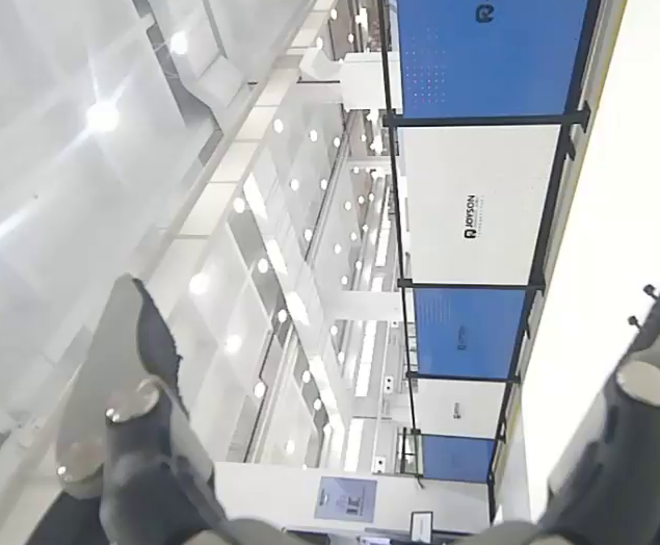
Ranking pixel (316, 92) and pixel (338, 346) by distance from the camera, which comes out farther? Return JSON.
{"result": "pixel (338, 346)"}
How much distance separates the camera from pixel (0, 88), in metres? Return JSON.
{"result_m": 3.03}
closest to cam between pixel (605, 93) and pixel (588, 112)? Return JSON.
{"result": "pixel (605, 93)"}
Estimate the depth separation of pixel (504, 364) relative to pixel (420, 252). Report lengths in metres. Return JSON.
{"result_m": 0.68}
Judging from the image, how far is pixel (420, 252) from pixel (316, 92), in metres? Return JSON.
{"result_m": 3.00}
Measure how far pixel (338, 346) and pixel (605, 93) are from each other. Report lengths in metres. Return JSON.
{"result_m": 6.04}
